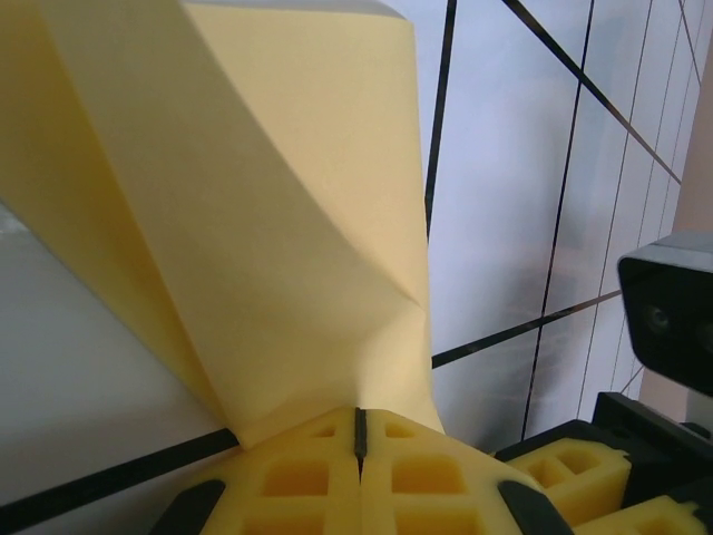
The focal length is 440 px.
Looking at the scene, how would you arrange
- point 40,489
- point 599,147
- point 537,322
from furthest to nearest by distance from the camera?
point 599,147 > point 537,322 > point 40,489

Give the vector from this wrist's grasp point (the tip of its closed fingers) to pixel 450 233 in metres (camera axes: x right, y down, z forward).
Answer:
(0.024, -0.044, 0.022)

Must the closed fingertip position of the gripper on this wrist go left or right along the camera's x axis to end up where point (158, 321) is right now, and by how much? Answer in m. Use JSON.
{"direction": "left", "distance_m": 0.028}

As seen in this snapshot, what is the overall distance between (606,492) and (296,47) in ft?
0.465

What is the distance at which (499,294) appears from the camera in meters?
0.148

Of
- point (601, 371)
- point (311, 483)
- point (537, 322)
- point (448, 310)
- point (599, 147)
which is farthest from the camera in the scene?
point (601, 371)

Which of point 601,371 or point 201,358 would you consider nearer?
point 201,358

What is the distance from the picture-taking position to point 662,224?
16.18 inches

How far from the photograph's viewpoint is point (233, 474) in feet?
0.217

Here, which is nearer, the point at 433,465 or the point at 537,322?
the point at 433,465

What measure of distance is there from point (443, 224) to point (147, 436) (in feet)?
0.266

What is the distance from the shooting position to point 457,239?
0.392 feet

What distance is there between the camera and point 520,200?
148 mm

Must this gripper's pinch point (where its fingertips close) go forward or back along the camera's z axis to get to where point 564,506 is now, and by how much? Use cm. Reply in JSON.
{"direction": "forward", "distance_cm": 2.9}

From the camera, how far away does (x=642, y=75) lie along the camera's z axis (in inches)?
9.92

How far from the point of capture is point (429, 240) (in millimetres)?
109

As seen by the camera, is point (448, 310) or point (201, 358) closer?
point (201, 358)

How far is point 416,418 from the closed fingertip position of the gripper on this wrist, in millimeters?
26

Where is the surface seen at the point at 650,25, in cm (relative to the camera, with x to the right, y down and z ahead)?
(16.5, -13.7, 24.4)

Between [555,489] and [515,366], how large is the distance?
5.2 centimetres

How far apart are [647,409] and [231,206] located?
163mm

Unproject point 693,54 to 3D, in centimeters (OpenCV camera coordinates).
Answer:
(29.5, -18.8, 38.0)

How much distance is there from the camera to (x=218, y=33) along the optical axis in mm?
58

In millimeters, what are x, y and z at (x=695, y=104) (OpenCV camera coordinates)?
(349, -170, 446)

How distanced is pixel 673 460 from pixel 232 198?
151 mm

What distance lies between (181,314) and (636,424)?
0.158 metres

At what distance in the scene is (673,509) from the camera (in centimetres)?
11.2
